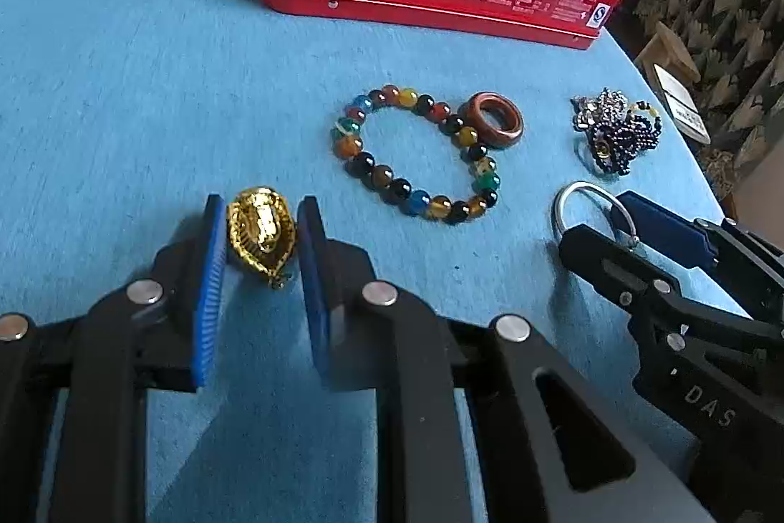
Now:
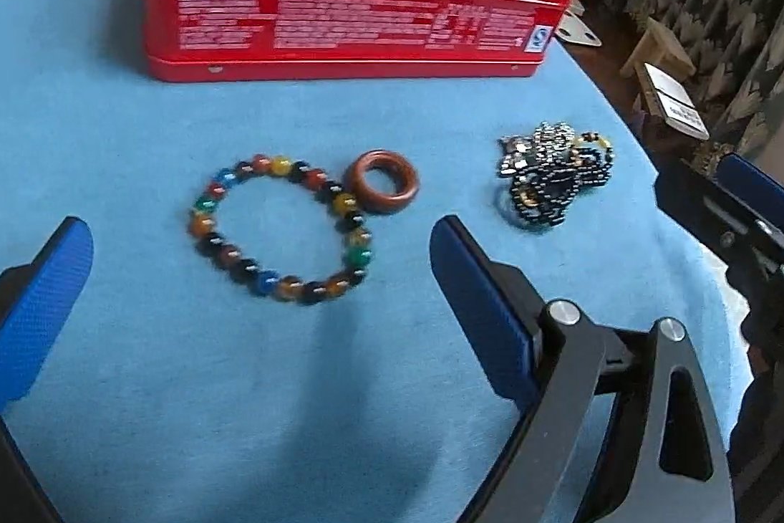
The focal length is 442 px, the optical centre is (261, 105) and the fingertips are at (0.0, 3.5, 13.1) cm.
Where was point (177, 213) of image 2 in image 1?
[319, 136]
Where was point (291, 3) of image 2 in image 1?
out of view
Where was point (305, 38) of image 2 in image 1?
out of view
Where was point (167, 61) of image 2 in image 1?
out of view
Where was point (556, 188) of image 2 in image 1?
[622, 144]
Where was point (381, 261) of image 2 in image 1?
[502, 189]
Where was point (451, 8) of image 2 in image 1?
out of view
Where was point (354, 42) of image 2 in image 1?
out of view
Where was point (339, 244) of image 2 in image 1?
[467, 172]
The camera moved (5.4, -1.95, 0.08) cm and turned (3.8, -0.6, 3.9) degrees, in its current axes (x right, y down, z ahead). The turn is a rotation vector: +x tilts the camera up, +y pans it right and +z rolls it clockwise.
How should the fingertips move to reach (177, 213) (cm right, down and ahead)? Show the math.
Match in image 1: (319, 136)
Lens distortion: small
Corrected for the turn = (319, 136) rotated by (-3.8, 0.6, -3.9) degrees = (327, 161)
Disparity in x = 327 − 177 = 150 px
Pixels from centre = 327 − 261 = 66 px
Depth = (focal length × move right − pixels from centre × move ahead) ÷ disparity = (442 × 5.4 − 66 × 0.08) ÷ 150 = (2386.8 − 5.28) ÷ 150 = 2381.52 ÷ 150 = 15.9 cm
Right of the camera ≈ -3.2 cm
Down from the camera ≈ 4.0 cm
Offset = (right, down, depth) − fingertips = (-3.2, 4.0, 15.9) − (0.0, 3.5, 13.1) = (-3.2, 0.5, 2.8) cm
If I closed now, would that point be between the fingertips? no
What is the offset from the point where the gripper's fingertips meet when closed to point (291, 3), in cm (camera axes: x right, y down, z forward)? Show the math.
Match in image 1: out of view, so can't triangulate
Depth by eye ≈ 18.7 cm
Right of the camera = (x − centre x) × depth ÷ focal length = (291 − 261) × 18.7 ÷ 442 = 1.3 cm
Down from the camera = (y − centre y) × depth ÷ focal length = (3 − 105) × 18.7 ÷ 442 = -4.3 cm
Offset = (right, down, depth) − fingertips = (1.3, -4.3, 18.7) − (0.0, 3.5, 13.1) = (1.3, -7.8, 5.6) cm
If I closed now, would that point be between the fingertips? no
